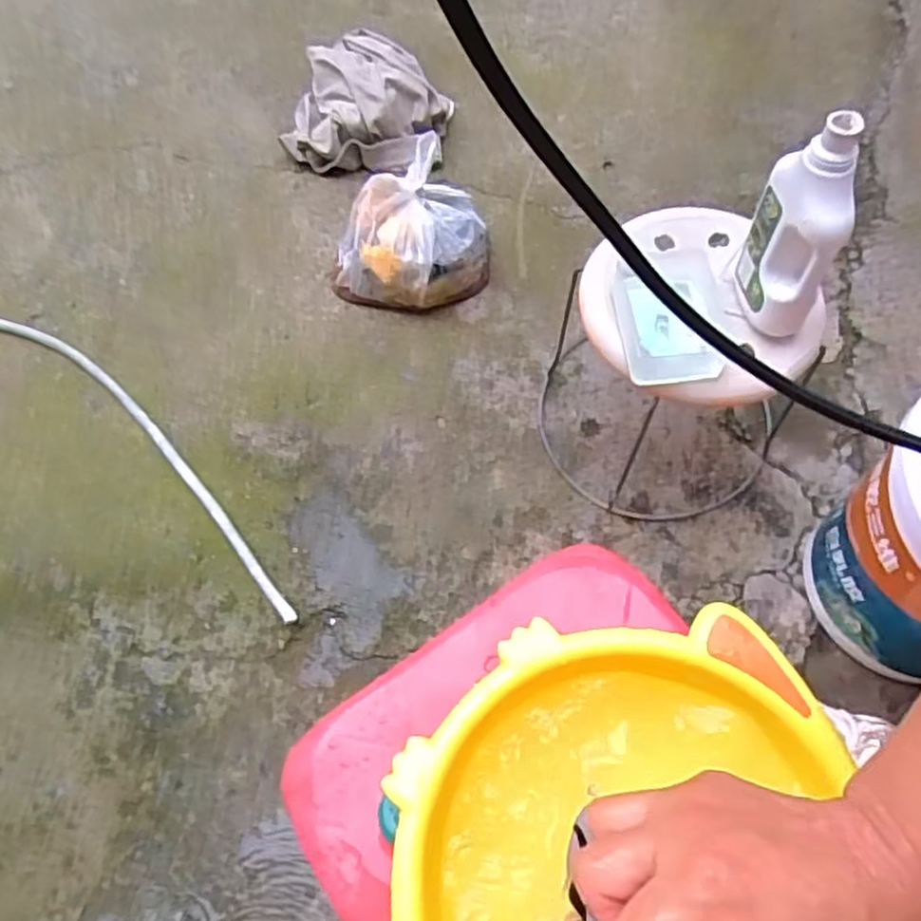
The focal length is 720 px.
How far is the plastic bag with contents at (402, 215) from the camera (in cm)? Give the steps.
Endpoints: (428, 131), (428, 311)
Physical size ≈ 31.0 cm
Size in pixels = 311 - 131 = 180 px
Depth = focal length × physical size / size in pixels = 720 × 31.0 / 180 = 124.0 cm
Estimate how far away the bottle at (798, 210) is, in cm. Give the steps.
Endpoints: (851, 109), (756, 331)
Physical size ≈ 24.2 cm
Size in pixels = √((851 - 756)² + (331 - 109)²) = 241 px
Depth = focal length × physical size / size in pixels = 720 × 24.2 / 241 = 72.3 cm
